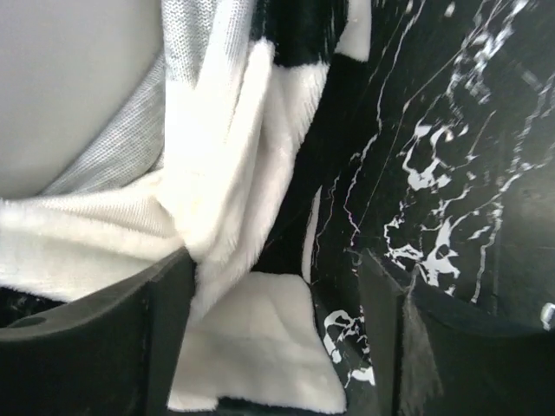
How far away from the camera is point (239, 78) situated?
0.402 ft

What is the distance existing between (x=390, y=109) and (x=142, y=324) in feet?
0.663

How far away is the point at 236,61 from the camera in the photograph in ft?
0.398

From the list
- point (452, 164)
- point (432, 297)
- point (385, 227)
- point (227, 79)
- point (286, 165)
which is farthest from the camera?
point (385, 227)

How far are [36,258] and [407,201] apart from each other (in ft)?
0.624

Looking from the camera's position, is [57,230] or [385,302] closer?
[385,302]

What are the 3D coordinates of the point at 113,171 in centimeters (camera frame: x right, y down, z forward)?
(-6.7, -1.5, 15.7)

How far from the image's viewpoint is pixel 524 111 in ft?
0.634

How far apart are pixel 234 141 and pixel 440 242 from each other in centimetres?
14.8

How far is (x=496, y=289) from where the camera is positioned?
195 mm

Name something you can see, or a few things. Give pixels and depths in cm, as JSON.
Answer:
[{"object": "pillowcase", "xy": [223, 173], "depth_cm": 12.4}]

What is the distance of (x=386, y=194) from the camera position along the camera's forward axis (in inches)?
9.32

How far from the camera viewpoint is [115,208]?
0.458 feet

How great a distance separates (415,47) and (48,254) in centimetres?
22.6

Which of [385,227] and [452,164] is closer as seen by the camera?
[452,164]

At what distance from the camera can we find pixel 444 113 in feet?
0.717

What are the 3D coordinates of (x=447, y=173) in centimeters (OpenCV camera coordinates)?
(9.9, -2.0, 21.5)

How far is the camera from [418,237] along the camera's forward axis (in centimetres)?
22.2
